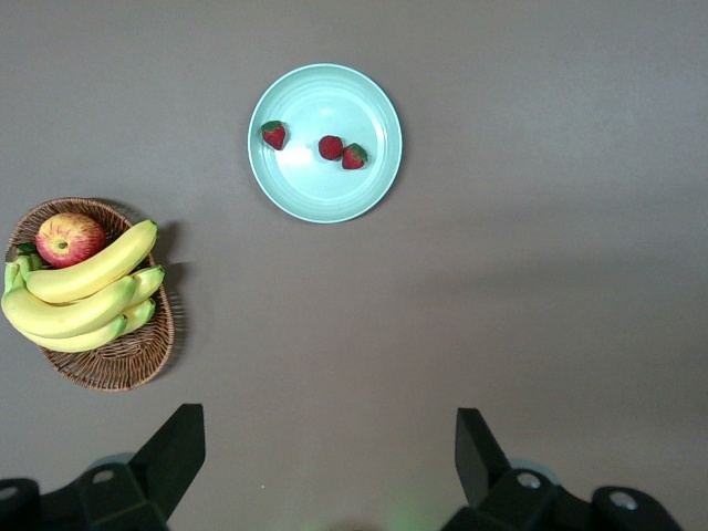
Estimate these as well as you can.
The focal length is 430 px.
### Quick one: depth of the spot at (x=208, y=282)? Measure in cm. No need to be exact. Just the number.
61

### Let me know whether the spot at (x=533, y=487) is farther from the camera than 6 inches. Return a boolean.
False

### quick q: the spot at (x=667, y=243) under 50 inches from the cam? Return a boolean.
True

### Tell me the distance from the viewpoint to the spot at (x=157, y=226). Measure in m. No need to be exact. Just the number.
0.56

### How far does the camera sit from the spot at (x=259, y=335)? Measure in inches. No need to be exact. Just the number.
25

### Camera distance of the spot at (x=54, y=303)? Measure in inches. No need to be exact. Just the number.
21

